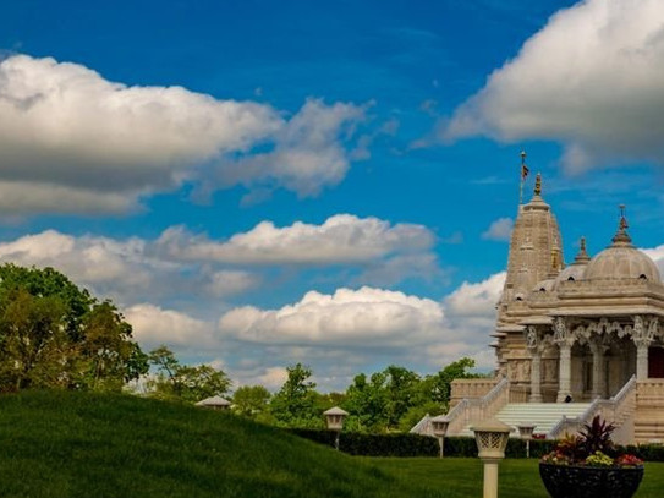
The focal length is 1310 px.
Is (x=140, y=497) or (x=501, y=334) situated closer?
(x=140, y=497)

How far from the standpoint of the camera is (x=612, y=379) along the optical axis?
59402 millimetres

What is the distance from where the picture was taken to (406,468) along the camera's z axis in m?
31.3

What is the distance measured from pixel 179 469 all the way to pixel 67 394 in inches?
157

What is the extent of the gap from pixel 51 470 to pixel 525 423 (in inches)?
1185

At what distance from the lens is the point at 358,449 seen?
121 feet

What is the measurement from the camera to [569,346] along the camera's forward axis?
55429 millimetres

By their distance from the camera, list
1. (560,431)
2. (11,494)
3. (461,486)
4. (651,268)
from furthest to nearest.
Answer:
1. (651,268)
2. (560,431)
3. (461,486)
4. (11,494)

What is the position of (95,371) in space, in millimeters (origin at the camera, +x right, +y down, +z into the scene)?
(-10535, 5511, 59583)

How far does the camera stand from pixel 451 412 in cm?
5451

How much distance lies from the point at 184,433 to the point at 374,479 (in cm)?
290

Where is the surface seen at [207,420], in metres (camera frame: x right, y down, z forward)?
(-1.91, 2.64, 20.25)

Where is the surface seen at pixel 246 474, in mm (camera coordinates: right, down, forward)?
(-1144, 3019, 17569)

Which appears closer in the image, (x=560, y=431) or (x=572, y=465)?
(x=572, y=465)

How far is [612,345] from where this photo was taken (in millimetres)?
57847

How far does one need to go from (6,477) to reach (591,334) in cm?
4184

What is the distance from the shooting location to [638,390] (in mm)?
50058

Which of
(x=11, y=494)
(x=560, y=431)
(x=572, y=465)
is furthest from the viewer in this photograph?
(x=560, y=431)

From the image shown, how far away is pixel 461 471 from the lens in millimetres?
30533

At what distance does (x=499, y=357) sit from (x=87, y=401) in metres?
47.7

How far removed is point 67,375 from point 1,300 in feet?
23.6

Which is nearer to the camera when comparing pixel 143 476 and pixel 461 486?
pixel 143 476

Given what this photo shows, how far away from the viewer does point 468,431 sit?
5191 cm
